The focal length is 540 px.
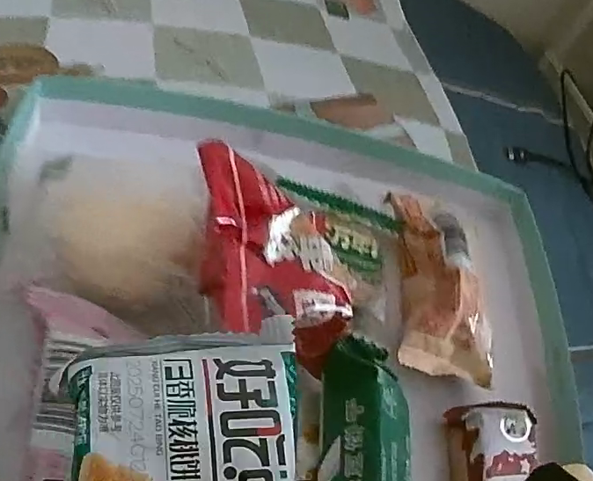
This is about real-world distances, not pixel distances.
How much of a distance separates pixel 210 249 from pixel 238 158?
0.107ft

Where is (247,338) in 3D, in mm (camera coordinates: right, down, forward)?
(-11, 21, 116)

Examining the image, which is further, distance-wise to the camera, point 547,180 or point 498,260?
point 547,180

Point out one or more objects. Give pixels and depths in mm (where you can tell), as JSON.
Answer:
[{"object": "shallow mint-rimmed tray", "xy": [543, 245]}, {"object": "green-and-white snack bag", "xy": [188, 474], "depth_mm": 99}]

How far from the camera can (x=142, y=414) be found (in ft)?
0.330

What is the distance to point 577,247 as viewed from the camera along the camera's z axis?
0.383 meters

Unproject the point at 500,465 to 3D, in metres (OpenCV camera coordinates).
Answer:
(0.097, 0.095, 0.219)

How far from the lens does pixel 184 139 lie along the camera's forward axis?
0.275 metres

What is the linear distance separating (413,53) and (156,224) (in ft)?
1.033

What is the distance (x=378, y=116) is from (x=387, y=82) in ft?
0.152

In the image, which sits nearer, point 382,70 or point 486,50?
point 382,70

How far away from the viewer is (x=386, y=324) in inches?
10.26

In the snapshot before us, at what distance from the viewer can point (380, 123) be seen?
0.349 meters

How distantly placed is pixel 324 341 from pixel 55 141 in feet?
0.535

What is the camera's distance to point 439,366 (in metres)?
0.237

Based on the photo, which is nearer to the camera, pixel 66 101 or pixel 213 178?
pixel 213 178

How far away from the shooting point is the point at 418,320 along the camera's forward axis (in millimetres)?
237

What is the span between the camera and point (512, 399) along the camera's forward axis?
0.273m
